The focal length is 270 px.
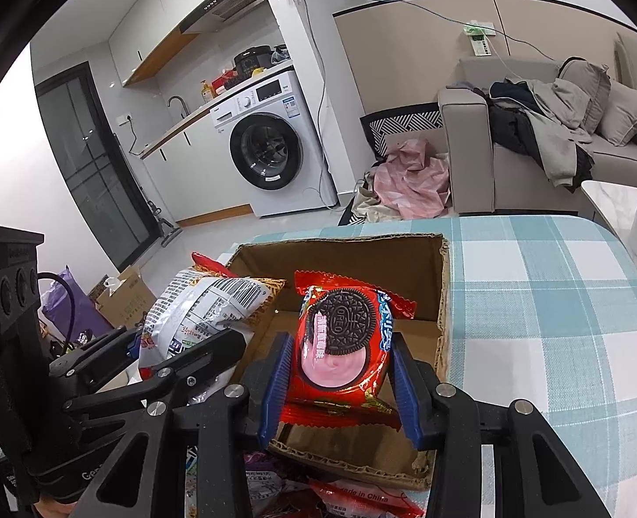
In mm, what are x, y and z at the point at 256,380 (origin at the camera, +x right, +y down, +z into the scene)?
(-21, 40, 82)

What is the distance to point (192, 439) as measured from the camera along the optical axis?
0.062m

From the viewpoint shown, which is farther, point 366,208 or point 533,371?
point 366,208

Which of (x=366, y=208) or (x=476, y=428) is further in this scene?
(x=366, y=208)

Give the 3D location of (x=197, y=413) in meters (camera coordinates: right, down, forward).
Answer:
(-0.039, 0.048, 0.068)

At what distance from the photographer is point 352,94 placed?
1.602 m

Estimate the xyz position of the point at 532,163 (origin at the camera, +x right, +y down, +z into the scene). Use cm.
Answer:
(91.0, -43.5, 84.0)

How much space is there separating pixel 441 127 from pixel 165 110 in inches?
112.90

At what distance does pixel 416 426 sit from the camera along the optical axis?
0.200ft

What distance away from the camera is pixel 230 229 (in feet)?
7.051

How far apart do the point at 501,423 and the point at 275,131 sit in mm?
1762

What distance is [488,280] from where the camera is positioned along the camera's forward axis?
10.93 inches

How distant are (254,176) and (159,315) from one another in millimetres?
1763

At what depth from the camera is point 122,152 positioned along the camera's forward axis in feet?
6.871

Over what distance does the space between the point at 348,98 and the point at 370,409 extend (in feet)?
5.790

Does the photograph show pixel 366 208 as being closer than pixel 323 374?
No

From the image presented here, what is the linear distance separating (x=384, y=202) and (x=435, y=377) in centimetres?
111.5

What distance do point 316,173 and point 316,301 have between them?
153.4 cm

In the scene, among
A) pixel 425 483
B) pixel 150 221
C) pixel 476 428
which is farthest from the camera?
pixel 150 221

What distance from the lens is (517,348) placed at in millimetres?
198

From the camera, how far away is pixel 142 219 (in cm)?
244.2

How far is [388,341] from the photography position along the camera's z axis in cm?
10.7

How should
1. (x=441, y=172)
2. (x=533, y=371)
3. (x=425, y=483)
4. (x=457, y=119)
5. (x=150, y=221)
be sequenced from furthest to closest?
(x=150, y=221), (x=441, y=172), (x=457, y=119), (x=533, y=371), (x=425, y=483)
